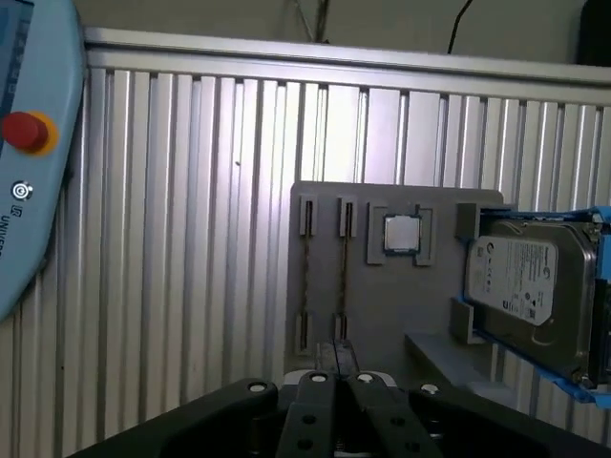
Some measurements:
Input: Grasp planning: width of the square chip, in centimetres?
Output: 3 centimeters
Input: I need the actual distance from the slatted table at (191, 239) to the grey holder at (382, 286), not the on-screen one. In centimetres, please.
Output: 19 centimeters
